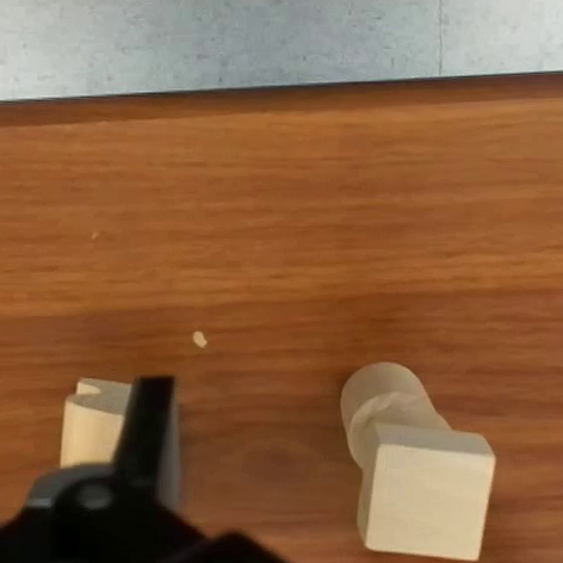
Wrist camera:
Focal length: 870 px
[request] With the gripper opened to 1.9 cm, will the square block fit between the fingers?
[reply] No.
